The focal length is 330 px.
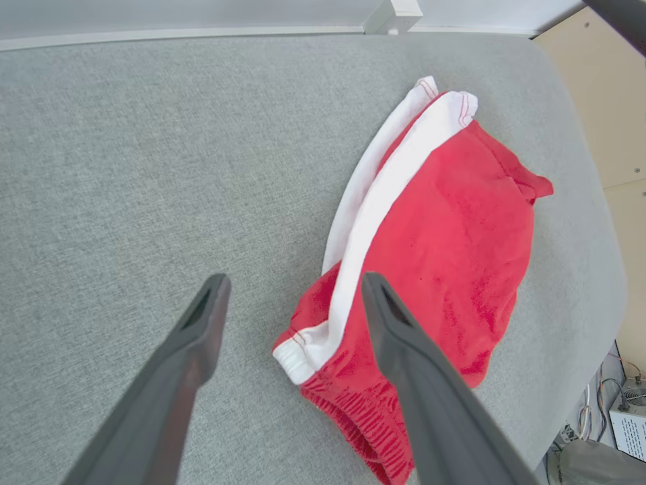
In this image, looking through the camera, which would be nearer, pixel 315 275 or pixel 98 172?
pixel 98 172

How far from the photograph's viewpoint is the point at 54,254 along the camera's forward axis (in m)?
0.156

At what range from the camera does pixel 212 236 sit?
0.198 metres

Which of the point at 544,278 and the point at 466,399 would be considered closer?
the point at 466,399

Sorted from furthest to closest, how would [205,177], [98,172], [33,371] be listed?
[205,177] → [98,172] → [33,371]

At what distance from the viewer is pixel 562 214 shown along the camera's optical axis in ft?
1.402

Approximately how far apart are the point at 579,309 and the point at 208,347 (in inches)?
17.98

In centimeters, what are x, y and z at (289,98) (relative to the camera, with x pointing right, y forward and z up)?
(-2.5, 23.8, 10.4)

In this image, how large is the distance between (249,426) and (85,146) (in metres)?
0.185

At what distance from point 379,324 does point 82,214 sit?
17.0 centimetres

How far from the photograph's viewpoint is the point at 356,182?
0.265 m

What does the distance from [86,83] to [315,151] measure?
15.2cm

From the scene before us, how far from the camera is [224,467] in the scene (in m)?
0.179

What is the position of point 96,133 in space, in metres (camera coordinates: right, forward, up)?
(-0.130, 0.177, 0.063)

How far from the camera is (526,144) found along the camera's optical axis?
0.403 meters

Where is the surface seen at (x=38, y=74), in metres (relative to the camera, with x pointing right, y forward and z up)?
(-0.147, 0.152, 0.087)

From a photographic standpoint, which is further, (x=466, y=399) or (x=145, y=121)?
(x=145, y=121)

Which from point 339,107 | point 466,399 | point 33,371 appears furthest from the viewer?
point 339,107

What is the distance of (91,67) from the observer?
16.4 centimetres

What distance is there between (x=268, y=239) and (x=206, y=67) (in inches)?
4.46

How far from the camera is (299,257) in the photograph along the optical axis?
8.82 inches

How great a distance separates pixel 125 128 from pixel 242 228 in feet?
0.302

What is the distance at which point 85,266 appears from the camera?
161 mm
